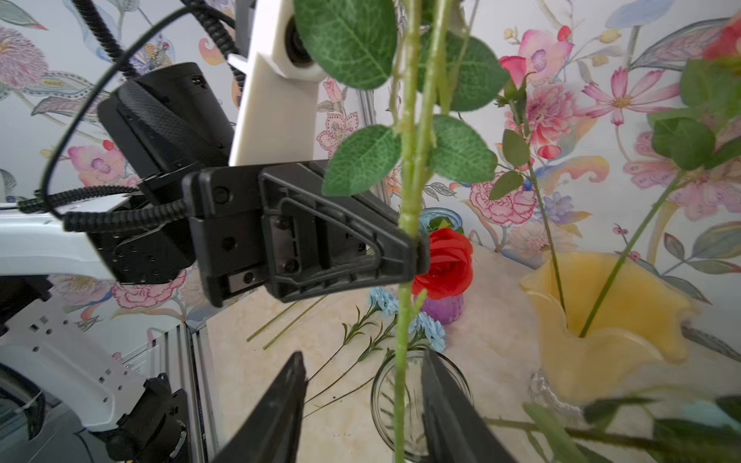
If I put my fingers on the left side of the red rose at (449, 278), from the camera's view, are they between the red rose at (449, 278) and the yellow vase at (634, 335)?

No.

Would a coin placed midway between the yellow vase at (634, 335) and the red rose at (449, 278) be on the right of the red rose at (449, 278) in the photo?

Yes.

